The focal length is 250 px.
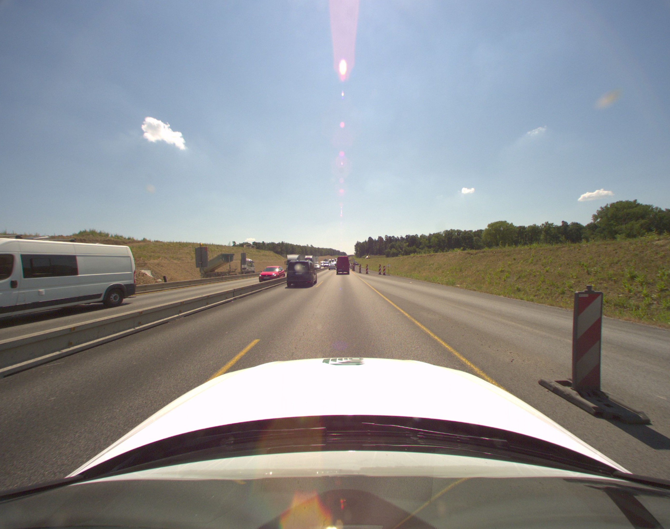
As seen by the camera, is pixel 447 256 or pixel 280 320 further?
pixel 447 256

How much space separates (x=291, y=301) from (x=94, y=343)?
20.7ft

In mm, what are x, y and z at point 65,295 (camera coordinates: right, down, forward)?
(-8863, 1031, 8093)

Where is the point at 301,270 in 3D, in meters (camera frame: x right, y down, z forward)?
(-2.49, 0.49, 16.12)

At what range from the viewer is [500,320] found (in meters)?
6.54

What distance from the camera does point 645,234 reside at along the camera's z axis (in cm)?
1233

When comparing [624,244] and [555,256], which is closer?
[624,244]

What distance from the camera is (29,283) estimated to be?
7186 millimetres

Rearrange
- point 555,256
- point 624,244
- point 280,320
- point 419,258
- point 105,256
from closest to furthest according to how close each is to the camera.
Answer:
point 280,320
point 105,256
point 624,244
point 555,256
point 419,258

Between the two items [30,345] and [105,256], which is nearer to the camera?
[30,345]

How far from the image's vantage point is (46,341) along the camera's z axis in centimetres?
413

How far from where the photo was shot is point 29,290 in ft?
23.5

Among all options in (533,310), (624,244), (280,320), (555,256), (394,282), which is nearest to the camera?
(280,320)

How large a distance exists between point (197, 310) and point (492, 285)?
1700 cm

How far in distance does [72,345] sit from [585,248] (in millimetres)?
20934

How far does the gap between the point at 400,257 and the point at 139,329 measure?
5649cm

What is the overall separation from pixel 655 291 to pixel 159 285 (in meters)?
24.0

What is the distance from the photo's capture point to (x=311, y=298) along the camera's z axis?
11.1 m

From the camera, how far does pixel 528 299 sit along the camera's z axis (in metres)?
10.6

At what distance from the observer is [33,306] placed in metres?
7.31

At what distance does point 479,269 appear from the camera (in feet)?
69.2

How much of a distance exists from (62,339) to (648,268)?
1794 cm

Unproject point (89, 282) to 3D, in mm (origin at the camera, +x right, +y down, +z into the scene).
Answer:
(-8879, 674, 8884)
